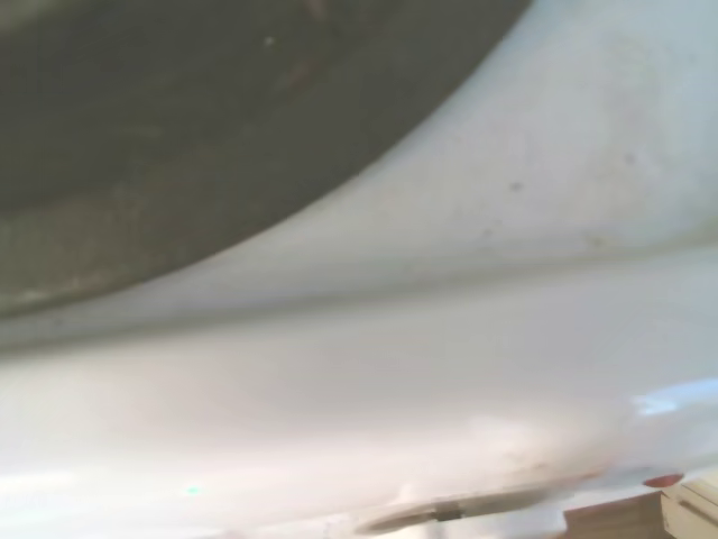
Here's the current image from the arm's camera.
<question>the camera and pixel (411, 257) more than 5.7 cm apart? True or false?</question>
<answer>true</answer>
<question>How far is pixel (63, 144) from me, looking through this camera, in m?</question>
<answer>Estimated at 0.098 m.</answer>
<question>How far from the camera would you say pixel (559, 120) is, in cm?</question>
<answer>10.3 cm.</answer>
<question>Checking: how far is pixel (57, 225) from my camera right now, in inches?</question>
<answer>3.7 in.</answer>
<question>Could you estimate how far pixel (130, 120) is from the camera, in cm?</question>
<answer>Maybe 9.8 cm.</answer>
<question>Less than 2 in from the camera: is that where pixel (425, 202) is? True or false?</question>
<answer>false</answer>
